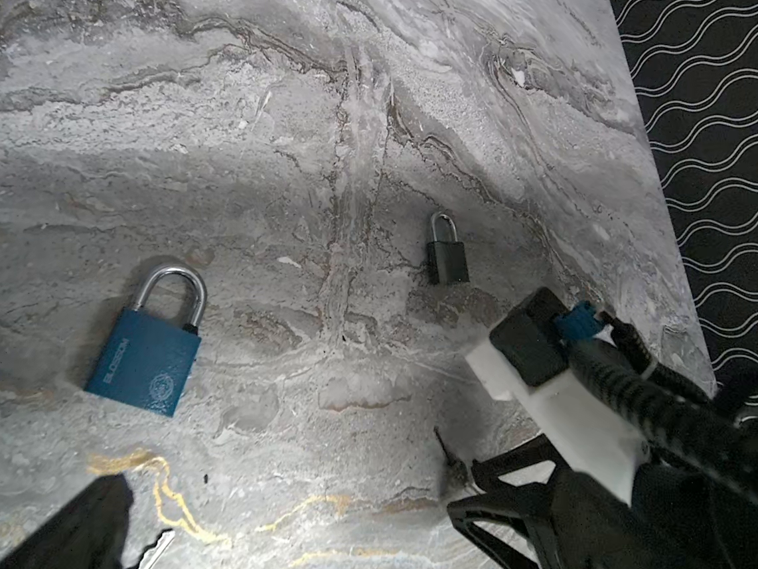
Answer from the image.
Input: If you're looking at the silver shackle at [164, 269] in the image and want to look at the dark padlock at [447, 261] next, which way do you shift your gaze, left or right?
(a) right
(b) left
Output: a
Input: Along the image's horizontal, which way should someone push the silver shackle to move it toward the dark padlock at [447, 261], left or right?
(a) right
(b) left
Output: a
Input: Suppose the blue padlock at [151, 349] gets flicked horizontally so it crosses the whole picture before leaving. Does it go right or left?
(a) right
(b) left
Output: a
